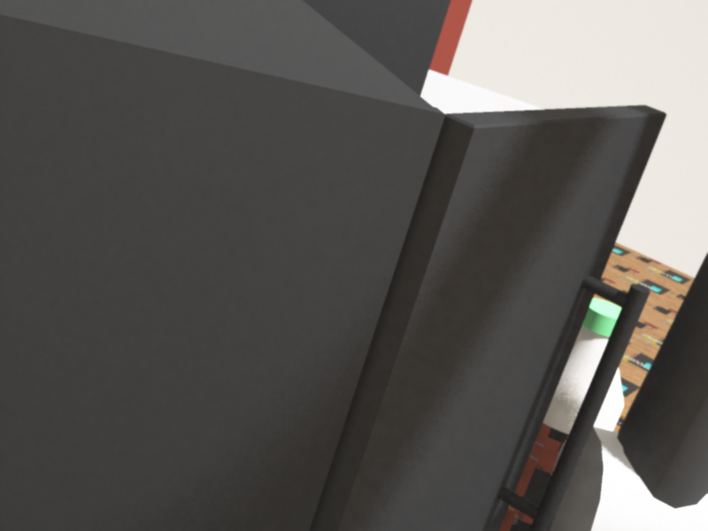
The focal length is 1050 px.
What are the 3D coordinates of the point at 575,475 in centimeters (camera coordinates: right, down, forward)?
(13.3, 12.6, 63.2)

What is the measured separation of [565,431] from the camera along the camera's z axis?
0.682 meters

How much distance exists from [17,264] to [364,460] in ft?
0.531

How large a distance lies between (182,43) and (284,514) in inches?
7.78

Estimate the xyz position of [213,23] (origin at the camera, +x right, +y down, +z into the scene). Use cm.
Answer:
(-5.6, -9.7, 42.2)

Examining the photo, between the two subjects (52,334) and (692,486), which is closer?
(52,334)

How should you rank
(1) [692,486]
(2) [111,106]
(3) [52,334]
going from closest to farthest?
(2) [111,106] → (3) [52,334] → (1) [692,486]

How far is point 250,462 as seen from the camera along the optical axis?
16.67 inches

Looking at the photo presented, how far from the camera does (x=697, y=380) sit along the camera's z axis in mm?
567

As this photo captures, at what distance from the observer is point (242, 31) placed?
42.4cm

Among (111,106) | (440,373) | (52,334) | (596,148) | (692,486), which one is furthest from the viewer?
(692,486)

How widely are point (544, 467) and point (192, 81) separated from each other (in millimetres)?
431

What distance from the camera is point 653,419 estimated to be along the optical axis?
0.590m

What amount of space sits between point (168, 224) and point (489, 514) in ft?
1.116

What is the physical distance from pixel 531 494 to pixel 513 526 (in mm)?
28

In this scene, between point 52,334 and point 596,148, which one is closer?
point 52,334

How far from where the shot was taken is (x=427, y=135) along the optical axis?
38.5cm

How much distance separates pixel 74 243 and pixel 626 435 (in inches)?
14.53

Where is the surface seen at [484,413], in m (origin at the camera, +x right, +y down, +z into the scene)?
(0.067, 0.076, 0.537)

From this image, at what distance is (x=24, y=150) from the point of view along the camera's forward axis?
0.345m

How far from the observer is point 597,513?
23.28 inches

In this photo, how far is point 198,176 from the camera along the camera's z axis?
36.6 centimetres
